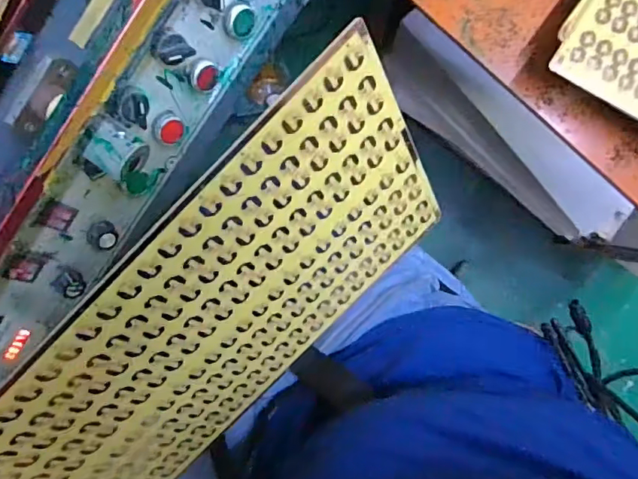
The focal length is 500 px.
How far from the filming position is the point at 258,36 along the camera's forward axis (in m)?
0.486

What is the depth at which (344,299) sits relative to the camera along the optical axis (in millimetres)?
465

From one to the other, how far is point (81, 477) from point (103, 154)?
0.252m

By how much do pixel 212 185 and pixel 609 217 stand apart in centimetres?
102.3

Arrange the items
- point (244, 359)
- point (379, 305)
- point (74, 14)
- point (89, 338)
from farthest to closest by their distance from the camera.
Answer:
point (379, 305) → point (244, 359) → point (74, 14) → point (89, 338)

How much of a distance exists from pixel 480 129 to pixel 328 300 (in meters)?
0.768

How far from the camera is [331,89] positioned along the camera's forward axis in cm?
30.8

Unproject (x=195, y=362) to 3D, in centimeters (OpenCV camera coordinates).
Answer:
(-9.6, 9.6, 37.9)

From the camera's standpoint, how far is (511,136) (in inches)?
41.42

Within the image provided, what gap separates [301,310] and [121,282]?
0.583 feet

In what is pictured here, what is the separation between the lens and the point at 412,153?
0.400 meters

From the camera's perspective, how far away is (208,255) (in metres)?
0.321

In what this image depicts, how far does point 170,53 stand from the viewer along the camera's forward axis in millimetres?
411

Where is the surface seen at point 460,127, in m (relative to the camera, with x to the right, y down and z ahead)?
(0.298, -0.236, 1.102)

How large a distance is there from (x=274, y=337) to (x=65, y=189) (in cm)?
22.4

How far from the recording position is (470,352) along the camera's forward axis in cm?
45.7

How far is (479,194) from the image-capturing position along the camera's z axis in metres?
1.163

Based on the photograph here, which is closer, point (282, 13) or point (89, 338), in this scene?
point (89, 338)

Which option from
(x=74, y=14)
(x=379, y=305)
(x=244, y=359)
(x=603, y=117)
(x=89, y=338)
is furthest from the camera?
(x=603, y=117)

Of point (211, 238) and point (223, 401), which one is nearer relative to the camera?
point (211, 238)

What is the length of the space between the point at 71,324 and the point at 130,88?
22.0 cm

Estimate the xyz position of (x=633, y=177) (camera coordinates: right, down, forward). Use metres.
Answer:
(0.341, -0.067, 0.578)

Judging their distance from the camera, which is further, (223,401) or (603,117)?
(603,117)
